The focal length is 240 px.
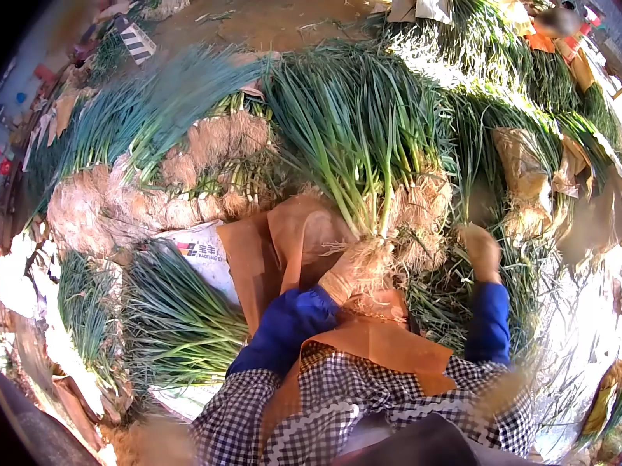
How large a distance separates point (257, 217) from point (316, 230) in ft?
0.568

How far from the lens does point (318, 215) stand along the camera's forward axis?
52.0cm

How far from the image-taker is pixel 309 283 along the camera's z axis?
48.5cm

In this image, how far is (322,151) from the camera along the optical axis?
59.3 centimetres

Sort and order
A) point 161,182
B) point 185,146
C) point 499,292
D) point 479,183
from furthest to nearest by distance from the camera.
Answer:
1. point 479,183
2. point 161,182
3. point 185,146
4. point 499,292

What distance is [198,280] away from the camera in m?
0.804

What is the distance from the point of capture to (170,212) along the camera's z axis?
2.312ft

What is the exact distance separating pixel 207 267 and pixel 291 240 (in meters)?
0.479

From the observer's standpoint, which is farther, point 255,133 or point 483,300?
point 255,133

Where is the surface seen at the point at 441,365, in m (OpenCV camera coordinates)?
(0.170, 0.179, 0.247)

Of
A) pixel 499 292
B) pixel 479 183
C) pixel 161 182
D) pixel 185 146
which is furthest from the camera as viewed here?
pixel 479 183

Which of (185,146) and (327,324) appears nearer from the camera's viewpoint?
(327,324)

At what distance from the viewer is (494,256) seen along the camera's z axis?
399 millimetres

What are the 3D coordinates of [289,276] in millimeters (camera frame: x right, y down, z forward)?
(-46, 91, 496)

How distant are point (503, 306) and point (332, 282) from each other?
1.194 ft

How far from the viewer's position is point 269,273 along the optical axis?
1.763ft

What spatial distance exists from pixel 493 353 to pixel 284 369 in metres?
0.388

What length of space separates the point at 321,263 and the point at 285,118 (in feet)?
1.559

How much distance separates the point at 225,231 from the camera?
23.27 inches

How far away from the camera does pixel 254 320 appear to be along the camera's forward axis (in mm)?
520

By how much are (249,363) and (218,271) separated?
1.707ft

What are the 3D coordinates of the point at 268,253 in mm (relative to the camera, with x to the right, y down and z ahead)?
(-100, 48, 552)

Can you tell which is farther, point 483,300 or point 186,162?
point 186,162
